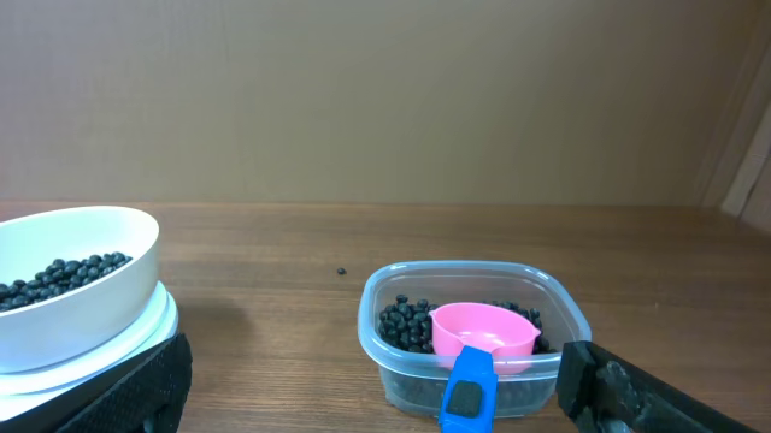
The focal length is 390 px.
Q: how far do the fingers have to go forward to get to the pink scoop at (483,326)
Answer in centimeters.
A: 17.1 centimeters from the fingertips.
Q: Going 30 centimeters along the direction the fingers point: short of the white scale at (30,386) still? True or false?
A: False.
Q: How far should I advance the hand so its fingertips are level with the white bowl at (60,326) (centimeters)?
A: About 12.8 centimeters.
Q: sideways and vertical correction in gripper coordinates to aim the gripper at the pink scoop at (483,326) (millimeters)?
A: You'd move 79 millimeters right and 135 millimeters down.
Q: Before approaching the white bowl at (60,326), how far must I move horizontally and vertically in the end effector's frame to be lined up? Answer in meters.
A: Go 0.212 meters left and 0.101 meters down.
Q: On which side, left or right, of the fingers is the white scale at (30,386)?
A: Hmm, left.
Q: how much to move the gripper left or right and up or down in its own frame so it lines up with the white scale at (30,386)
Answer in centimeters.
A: Move 24.4 centimeters left and 14.8 centimeters down.
